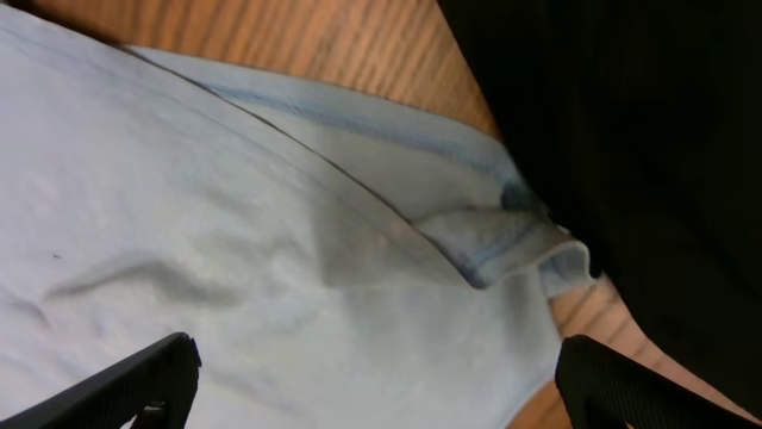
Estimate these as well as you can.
To back the gripper away from the black garment at (620, 81) along the image's horizontal axis, should it move left or right?
left
Taking the cloth at (274, 215) as the reference point, is the black garment at (620, 81) to the right or to the left in the picture?
right
Up or down: which image direction moves the gripper away from the black garment at (620, 81)?
down
